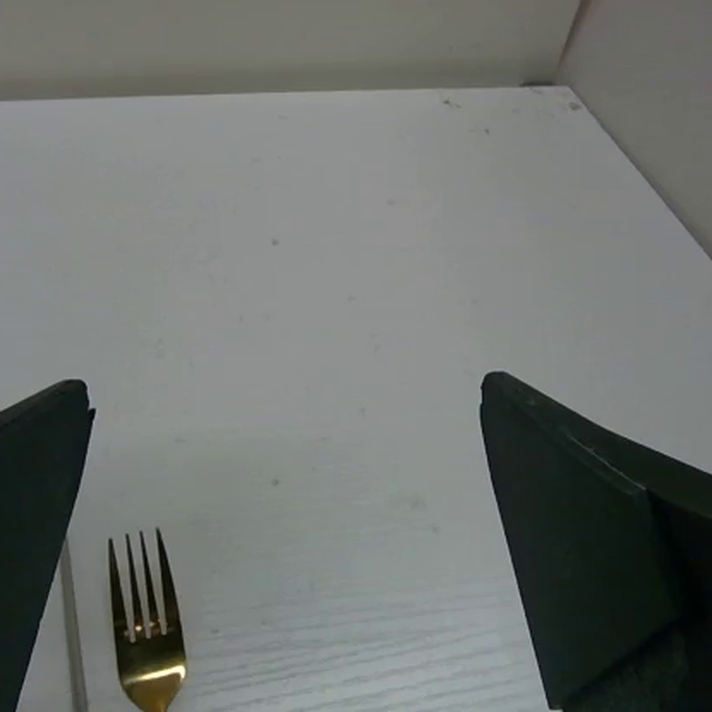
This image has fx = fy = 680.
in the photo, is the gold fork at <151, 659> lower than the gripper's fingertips Yes.
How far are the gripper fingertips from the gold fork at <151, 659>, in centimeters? It's 14.6 centimeters.
